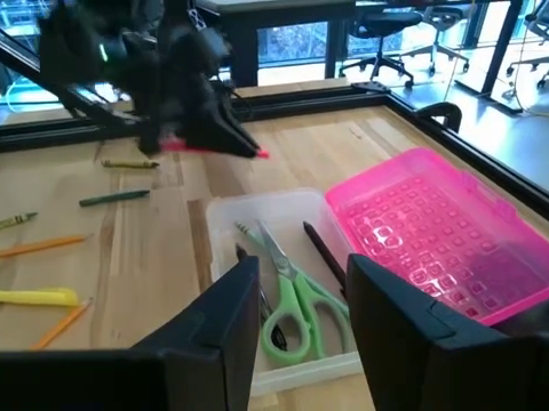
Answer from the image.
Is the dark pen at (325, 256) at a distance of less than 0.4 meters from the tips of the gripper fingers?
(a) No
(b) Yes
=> (b)
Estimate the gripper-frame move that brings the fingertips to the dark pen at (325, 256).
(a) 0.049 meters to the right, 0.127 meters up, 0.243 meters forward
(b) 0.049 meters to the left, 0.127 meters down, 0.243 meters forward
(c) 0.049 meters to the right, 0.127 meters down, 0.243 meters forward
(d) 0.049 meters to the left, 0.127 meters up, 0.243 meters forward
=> (c)
